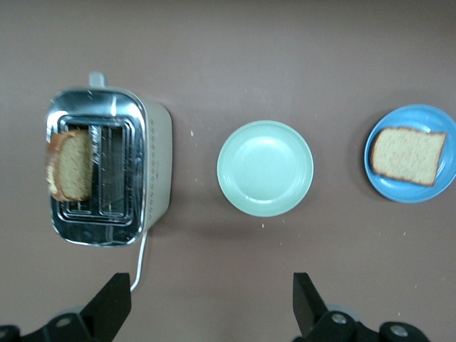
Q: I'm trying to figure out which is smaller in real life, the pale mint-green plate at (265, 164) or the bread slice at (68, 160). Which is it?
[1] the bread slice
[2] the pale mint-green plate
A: [1] the bread slice
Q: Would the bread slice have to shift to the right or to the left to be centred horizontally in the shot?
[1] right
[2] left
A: [1] right
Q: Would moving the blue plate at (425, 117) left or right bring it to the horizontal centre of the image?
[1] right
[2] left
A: [2] left
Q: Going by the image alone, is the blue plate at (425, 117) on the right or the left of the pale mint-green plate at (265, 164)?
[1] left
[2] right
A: [2] right
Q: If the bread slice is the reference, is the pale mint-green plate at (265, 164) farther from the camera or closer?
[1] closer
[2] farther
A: [2] farther
